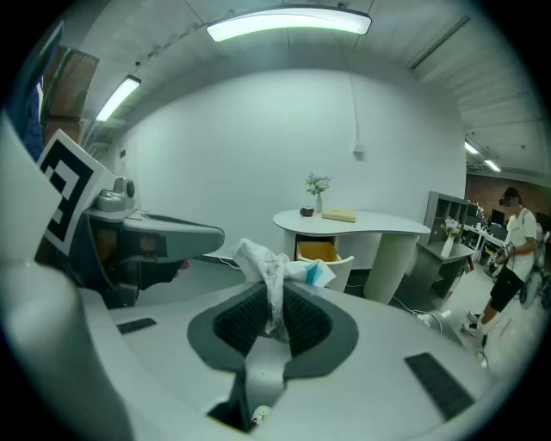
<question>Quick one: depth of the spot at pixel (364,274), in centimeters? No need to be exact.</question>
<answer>128</answer>
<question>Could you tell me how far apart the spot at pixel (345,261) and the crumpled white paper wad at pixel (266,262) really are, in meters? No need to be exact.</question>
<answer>0.51</answer>
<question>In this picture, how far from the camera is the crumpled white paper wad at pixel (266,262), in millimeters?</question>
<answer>110</answer>
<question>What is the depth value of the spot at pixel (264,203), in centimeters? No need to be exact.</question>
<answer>128</answer>
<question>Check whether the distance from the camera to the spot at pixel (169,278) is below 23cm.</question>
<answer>yep</answer>
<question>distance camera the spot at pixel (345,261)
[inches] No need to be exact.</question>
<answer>19</answer>
